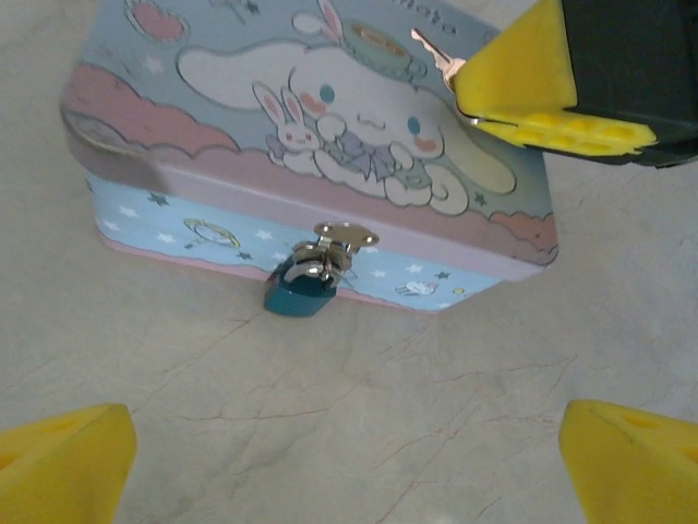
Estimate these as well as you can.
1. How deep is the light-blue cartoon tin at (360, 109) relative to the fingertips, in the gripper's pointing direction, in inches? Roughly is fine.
The remaining forward travel before the fingers are even with the light-blue cartoon tin at (360, 109) is 4 in.
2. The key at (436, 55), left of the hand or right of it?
With respect to the fingers, the key at (436, 55) is located on the right.
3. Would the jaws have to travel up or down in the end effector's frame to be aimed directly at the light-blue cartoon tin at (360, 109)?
For pointing at the light-blue cartoon tin at (360, 109), the required vertical shift in the gripper's own frame is up.
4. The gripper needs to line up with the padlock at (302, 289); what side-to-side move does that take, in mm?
The TCP must translate sideways to align with the padlock at (302, 289), by 16 mm left.
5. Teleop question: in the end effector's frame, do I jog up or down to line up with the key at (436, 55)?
In the end effector's frame, pointing straight at the key at (436, 55) requires the gripper to move up.
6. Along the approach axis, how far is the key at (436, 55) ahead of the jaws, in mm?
The axial distance from the jaws to the key at (436, 55) is 134 mm.
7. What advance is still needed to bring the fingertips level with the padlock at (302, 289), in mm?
The forward offset of the padlock at (302, 289) from the gripper's fingertips along the approach axis is 80 mm.
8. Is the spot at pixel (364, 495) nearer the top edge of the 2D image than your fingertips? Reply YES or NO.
NO.
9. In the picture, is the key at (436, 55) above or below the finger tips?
The key at (436, 55) appears above the finger tips in the picture.
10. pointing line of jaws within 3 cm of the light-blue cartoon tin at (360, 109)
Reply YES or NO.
NO
